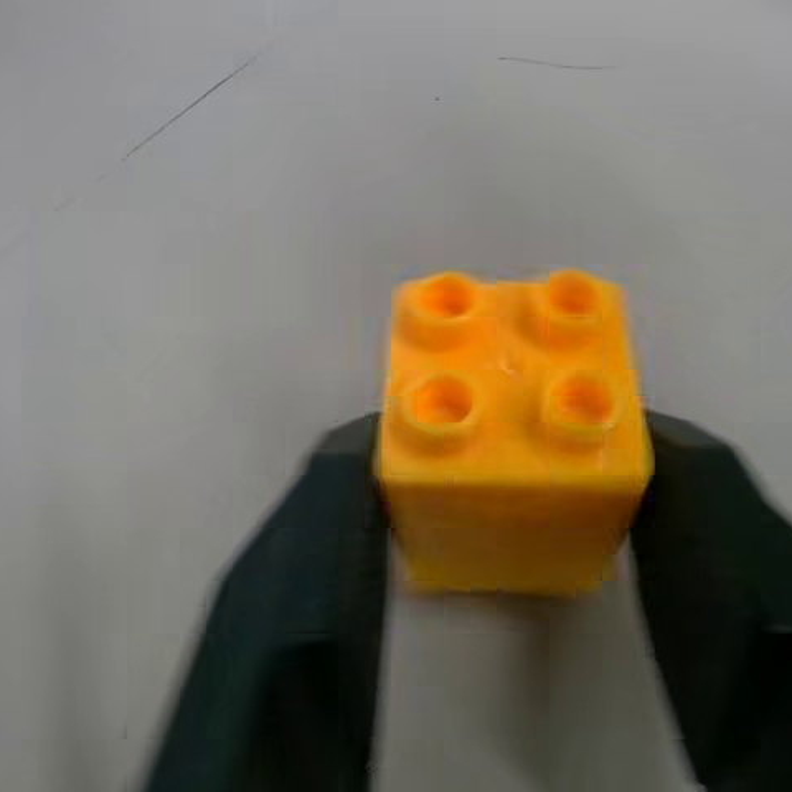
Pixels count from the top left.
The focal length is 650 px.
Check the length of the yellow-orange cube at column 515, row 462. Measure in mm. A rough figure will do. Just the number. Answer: 45
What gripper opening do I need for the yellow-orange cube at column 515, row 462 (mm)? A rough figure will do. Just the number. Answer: 31
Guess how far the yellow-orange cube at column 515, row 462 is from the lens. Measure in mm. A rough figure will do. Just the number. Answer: 76
